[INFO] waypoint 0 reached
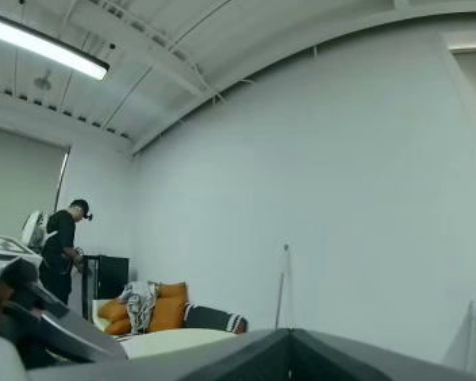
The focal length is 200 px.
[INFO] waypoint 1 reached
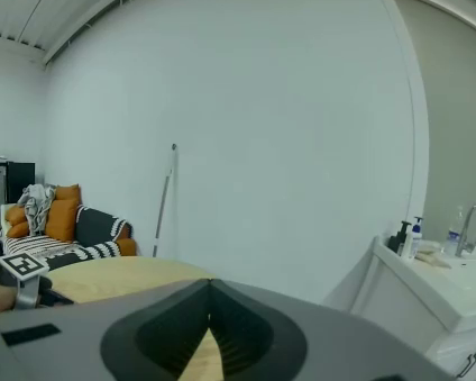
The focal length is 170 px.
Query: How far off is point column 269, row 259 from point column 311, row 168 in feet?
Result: 1.4 ft
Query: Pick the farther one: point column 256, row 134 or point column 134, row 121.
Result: point column 134, row 121
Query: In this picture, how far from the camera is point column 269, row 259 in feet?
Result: 2.4 ft
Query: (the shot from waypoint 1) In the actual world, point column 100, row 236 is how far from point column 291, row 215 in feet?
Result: 3.8 ft
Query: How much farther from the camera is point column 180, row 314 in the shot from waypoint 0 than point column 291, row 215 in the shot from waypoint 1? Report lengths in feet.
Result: 2.6 ft
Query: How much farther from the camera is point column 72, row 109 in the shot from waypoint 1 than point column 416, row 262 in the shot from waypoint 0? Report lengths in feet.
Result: 1.5 ft
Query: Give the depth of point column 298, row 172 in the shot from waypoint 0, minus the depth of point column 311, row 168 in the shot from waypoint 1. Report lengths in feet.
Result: 1.9 ft
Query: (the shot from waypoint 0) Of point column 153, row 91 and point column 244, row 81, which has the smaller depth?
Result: point column 244, row 81
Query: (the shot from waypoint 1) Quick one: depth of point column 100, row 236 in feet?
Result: 2.9 ft
